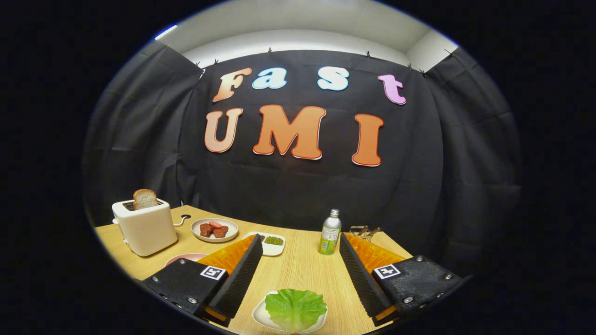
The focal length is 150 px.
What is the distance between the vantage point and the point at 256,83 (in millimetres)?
805

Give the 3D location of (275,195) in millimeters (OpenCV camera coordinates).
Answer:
(-149, 135, 815)

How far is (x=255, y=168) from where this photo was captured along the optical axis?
82.5 centimetres

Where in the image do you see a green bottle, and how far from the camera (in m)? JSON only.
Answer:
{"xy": [329, 232], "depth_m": 0.457}

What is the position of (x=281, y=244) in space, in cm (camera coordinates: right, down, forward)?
(-8.1, 30.1, 50.5)

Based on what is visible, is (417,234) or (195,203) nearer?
(417,234)

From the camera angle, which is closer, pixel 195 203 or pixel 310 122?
pixel 310 122

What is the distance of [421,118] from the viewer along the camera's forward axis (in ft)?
2.209

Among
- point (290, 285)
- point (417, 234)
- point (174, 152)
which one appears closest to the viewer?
point (290, 285)

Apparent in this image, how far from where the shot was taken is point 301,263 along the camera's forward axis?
16.12 inches

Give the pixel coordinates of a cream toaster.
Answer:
[145, 228]

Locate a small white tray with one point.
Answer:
(259, 317)

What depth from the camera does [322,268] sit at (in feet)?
1.262

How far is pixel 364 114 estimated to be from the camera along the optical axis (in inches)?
28.71

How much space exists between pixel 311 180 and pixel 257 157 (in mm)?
330

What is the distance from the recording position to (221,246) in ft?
1.393

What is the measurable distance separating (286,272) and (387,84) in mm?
1185

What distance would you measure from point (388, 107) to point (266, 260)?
1.021 m

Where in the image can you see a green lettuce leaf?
(295, 308)

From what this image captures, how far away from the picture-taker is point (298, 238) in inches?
23.05

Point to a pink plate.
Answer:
(187, 256)

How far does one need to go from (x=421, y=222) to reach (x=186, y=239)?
1220 millimetres
